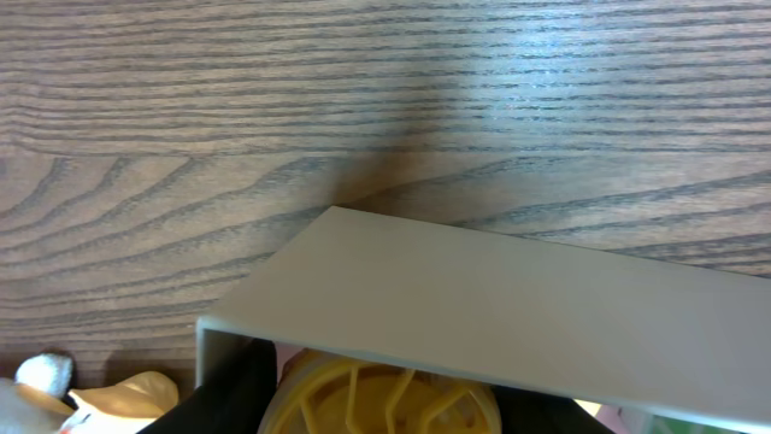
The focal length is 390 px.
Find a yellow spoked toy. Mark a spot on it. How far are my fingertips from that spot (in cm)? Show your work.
Where the fingertips would meet: pixel (383, 356), depth: about 9.5 cm
Yellow spoked toy: pixel (375, 398), depth: about 7.3 cm
Ahead = object depth - fingertip depth = 7.3 - 9.5 = -2.2 cm
Right of the fingertips: about -0.1 cm
Down from the fingertips: about 0.0 cm
Total distance = sqrt(ahead^2 + right^2 + down^2) = sqrt((-2.2)^2 + (-0.1)^2 + 0.0^2) = 2.2 cm
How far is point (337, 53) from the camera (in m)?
0.146
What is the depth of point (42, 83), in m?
0.164
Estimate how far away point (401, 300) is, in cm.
8.6
